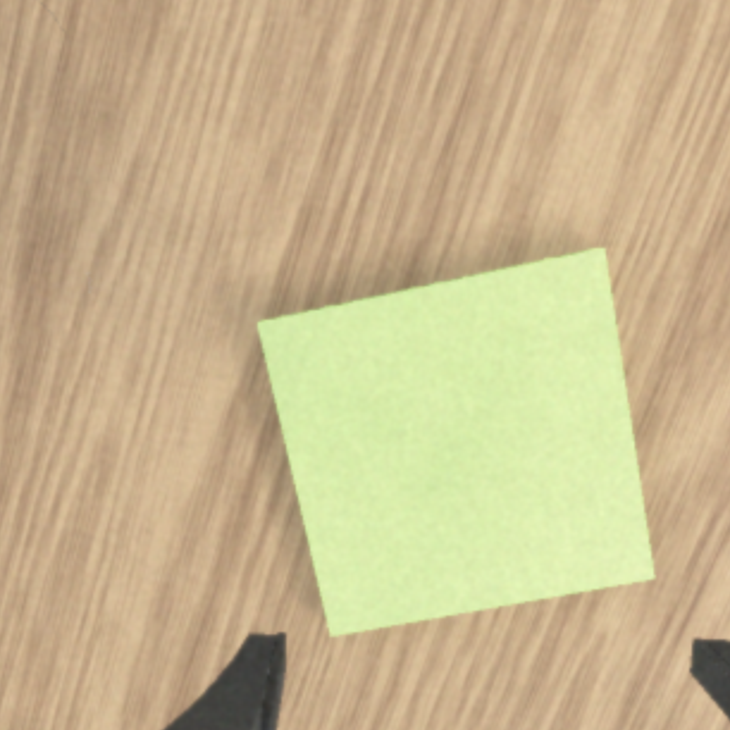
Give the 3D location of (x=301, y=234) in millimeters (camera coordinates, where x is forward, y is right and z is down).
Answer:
(177, -15, -30)

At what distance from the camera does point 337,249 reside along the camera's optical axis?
177 millimetres

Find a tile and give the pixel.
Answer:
(461,442)

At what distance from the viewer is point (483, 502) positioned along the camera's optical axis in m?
0.179

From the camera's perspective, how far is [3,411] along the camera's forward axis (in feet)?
0.600

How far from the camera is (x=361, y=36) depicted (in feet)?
0.561

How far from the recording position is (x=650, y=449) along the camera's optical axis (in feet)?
0.603

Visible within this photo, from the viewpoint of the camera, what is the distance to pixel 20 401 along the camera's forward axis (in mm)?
183

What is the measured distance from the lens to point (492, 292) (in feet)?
0.564

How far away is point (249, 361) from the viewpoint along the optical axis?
0.594 ft

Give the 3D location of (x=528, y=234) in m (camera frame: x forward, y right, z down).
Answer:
(0.177, 0.038, -0.030)
